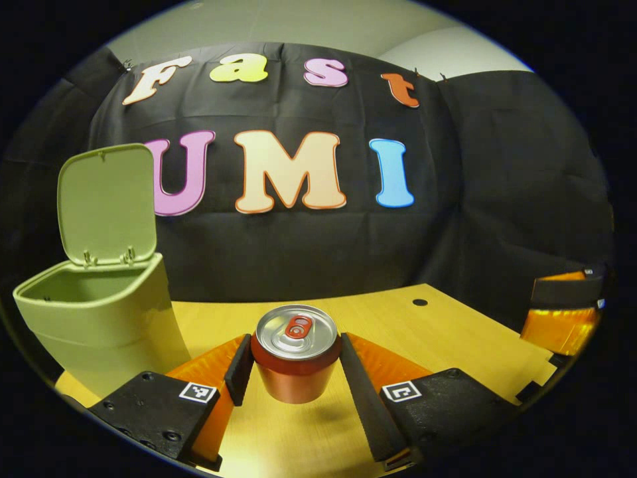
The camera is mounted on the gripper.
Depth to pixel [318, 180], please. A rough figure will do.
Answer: 65 cm
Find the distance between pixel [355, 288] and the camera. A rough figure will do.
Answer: 75 cm
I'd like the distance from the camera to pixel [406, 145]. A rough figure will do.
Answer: 70 cm
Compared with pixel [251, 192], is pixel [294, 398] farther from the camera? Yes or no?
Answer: No
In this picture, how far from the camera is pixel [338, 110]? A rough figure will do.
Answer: 63 cm
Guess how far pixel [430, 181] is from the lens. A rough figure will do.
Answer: 71 cm
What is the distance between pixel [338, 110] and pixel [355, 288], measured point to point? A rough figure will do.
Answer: 74 cm
